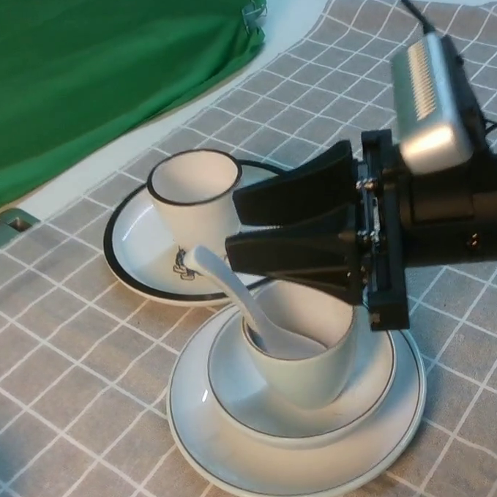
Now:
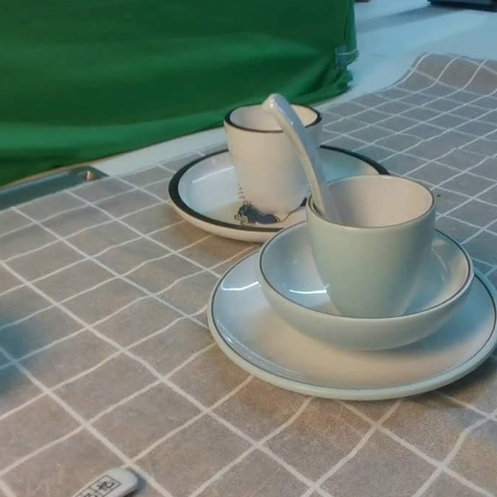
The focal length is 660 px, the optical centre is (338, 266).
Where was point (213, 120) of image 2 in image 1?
[130, 123]
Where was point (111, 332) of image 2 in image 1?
[84, 438]
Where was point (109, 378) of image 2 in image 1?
[93, 494]
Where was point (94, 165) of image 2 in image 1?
[20, 205]
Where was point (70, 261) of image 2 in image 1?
[27, 349]
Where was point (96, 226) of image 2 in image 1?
[42, 298]
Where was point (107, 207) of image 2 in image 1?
[47, 269]
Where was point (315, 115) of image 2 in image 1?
[234, 170]
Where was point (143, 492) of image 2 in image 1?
out of view
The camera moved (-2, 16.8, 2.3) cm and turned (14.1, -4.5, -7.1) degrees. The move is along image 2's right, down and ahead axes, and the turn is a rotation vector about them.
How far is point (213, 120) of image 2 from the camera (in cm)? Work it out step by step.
In image 1: (130, 123)
Lens distortion: small
Corrected for the turn = (130, 123) rotated by (-14.1, 4.5, 7.1) degrees = (199, 268)
Shift in y = 268 - 120 = 148 px
Pixels from centre = 268 - 266 = 2 px
Depth = (focal length * move down - pixels from centre * move ahead) / shift = (660 * 16.8 - 2 * 2.3) / 148 = (11088 - 4.6) / 148 = 11083.4 / 148 = 74.9 cm
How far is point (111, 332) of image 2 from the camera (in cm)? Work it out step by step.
In image 1: (84, 438)
Lens distortion: small
Corrected for the turn = (84, 438) rotated by (-14.1, 4.5, 7.1) degrees = (90, 585)
Shift in y = 585 - 332 = 253 px
Pixels from centre = 585 - 266 = 319 px
Depth = (focal length * move down - pixels from centre * move ahead) / shift = (660 * 16.8 - 319 * 2.3) / 253 = (11088 - 733.7) / 253 = 10354.3 / 253 = 40.9 cm
